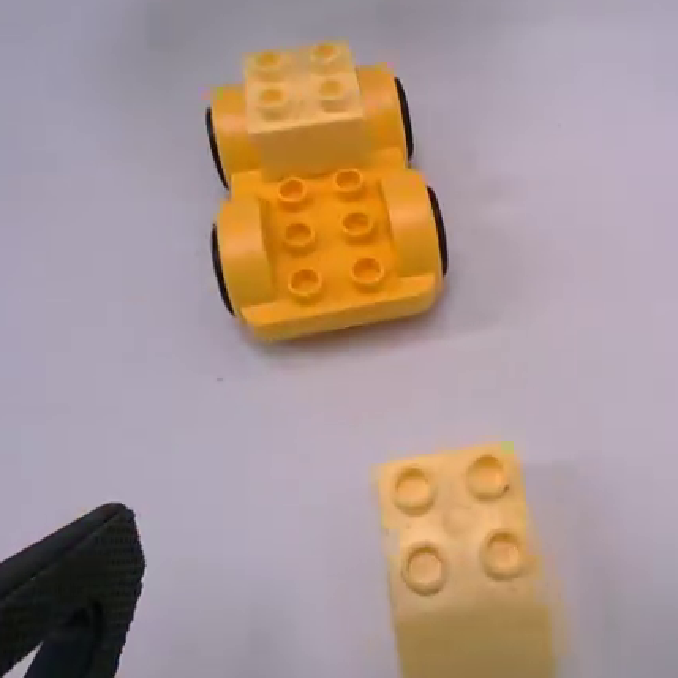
Would the gripper still be short of the wheeled chassis at (334, 261) after advancing 20 centimetres in the direction it points? (yes/no) No.
Would you say the loose yellow block at (473, 618) is less than 5 centimetres from the gripper's fingertips? (yes/no) Yes.
The wheeled chassis at (334, 261) - up or down from the gripper axis in the wrist image? Up.
hmm, the wheeled chassis at (334, 261)... left of my hand or right? Left.
